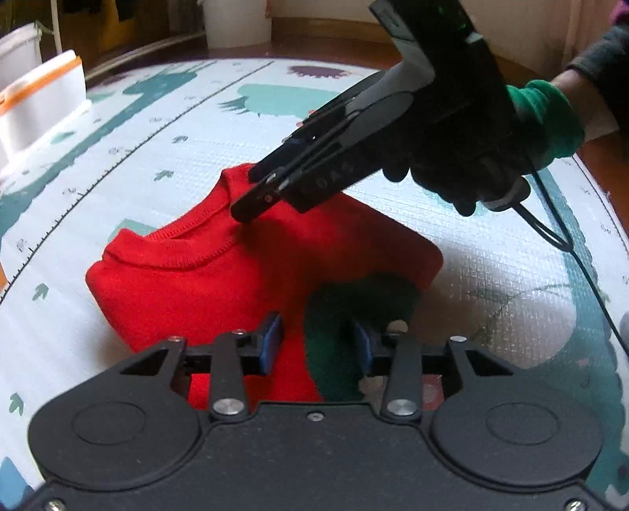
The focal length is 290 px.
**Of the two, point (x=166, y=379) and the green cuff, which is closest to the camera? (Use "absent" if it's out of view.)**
I'd say point (x=166, y=379).

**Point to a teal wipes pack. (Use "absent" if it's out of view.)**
absent

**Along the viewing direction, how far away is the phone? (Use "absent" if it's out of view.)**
absent

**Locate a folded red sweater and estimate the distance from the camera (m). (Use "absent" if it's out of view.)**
(x=220, y=275), 0.176m

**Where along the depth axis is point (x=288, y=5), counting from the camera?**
It's roughly 0.984m from the lens.

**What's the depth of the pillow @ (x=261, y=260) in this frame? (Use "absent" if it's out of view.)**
absent

